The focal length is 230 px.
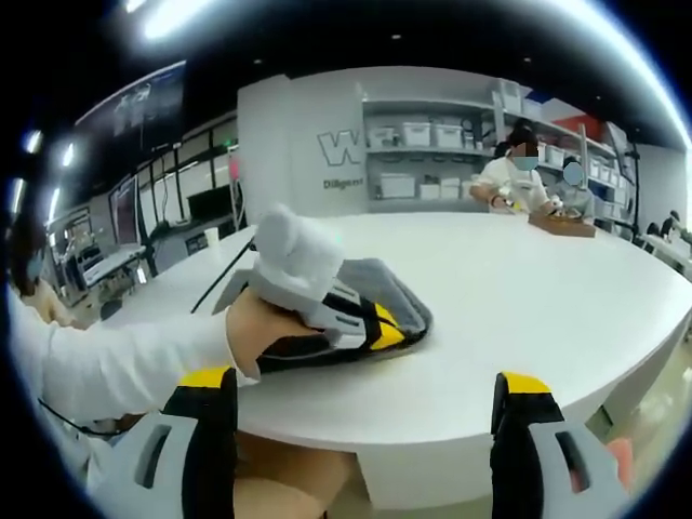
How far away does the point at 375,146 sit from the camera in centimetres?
210.5

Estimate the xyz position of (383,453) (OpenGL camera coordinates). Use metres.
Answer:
(0.023, -0.168, -0.159)

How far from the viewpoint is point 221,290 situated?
1.553 feet

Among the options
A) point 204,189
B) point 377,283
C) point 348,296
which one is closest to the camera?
point 348,296

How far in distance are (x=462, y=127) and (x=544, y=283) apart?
2.87m

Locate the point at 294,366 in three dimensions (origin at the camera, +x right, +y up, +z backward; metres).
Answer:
(-0.077, -0.115, -0.251)

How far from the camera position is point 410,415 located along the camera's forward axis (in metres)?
0.18

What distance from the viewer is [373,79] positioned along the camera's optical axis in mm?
2195

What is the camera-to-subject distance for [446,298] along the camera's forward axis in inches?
14.68

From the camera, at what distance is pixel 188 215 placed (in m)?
3.39

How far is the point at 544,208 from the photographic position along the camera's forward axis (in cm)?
116.5

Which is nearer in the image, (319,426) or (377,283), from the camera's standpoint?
(319,426)

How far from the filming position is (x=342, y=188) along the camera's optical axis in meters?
2.79

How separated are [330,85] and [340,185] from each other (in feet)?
4.67

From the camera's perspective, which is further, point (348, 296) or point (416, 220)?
point (416, 220)

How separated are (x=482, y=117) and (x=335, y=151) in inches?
78.27

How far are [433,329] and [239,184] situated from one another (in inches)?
117.54

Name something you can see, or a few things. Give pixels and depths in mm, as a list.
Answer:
- seated person [517,178]: 1155 mm
